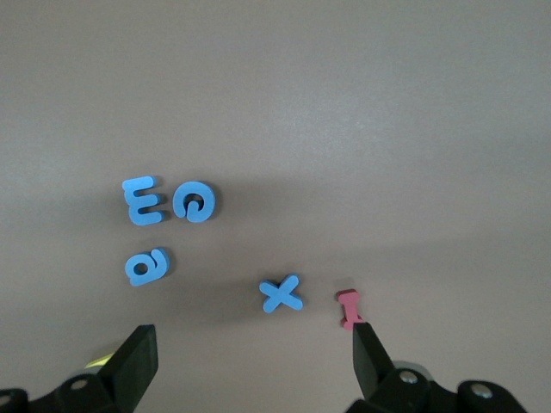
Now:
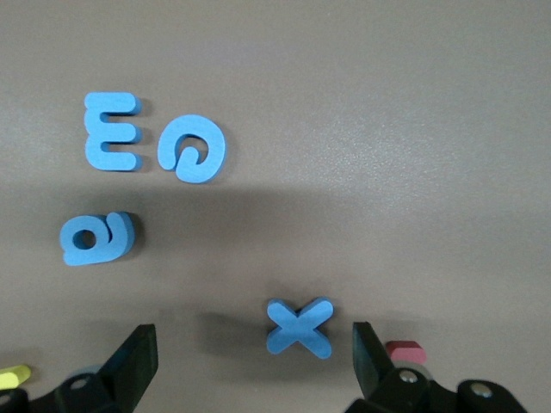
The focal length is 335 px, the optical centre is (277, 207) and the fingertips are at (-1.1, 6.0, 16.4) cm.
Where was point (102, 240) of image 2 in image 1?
[151, 267]
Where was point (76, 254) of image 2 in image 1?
[137, 278]
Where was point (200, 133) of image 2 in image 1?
[196, 192]
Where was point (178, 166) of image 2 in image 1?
[187, 214]
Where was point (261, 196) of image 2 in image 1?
[242, 221]
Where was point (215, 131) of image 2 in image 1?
[206, 188]
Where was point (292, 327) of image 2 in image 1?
[276, 295]
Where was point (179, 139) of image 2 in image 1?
[184, 198]
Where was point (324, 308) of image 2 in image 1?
[293, 280]
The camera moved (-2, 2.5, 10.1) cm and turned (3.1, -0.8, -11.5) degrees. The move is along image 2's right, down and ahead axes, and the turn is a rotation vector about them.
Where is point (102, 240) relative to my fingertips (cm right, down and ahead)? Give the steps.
Same point in image 1: (151, 267)
Lens distortion: small
With the camera's turn undone = (151, 267) rotated by (-3.1, 0.8, 11.5) degrees = (144, 259)
Parallax in x = 144 − 102 = 42 px
Pixels from centre = 144 − 277 = -133 px
Depth = (focal length × move right − pixels from centre × move ahead) ÷ parallax = (335 × (-2) − (-133) × 10.1) ÷ 42 = (-670 − (-1343.3)) ÷ 42 = 673.3 ÷ 42 = 16.0 cm
Right of the camera = (x − centre x) × depth ÷ focal length = (102 − 277) × 16.0 ÷ 335 = -8.4 cm
Down from the camera = (y − centre y) × depth ÷ focal length = (240 − 207) × 16.0 ÷ 335 = 1.6 cm
From the fingertips = (right, down, depth) − fingertips = (-8.4, 1.6, 16.0) − (-1.1, 6.0, 16.4) = (-7.3, -4.4, -0.4) cm
Between the fingers? no
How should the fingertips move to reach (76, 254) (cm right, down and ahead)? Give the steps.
Same point in image 1: (137, 278)
Lens distortion: small
With the camera's turn undone = (137, 278) rotated by (-3.1, 0.8, 11.5) degrees = (128, 267)
Parallax in x = 128 − 76 = 52 px
Pixels from centre = 128 − 277 = -149 px
Depth = (focal length × move right − pixels from centre × move ahead) ÷ parallax = (335 × (-2) − (-149) × 10.1) ÷ 52 = (-670 − (-1504.9)) ÷ 52 = 834.9 ÷ 52 = 16.1 cm
Right of the camera = (x − centre x) × depth ÷ focal length = (76 − 277) × 16.1 ÷ 335 = -9.7 cm
Down from the camera = (y − centre y) × depth ÷ focal length = (254 − 207) × 16.1 ÷ 335 = 2.3 cm
From the fingertips = (right, down, depth) − fingertips = (-9.7, 2.3, 16.1) − (-1.1, 6.0, 16.4) = (-8.6, -3.7, -0.3) cm
Between the fingers? no
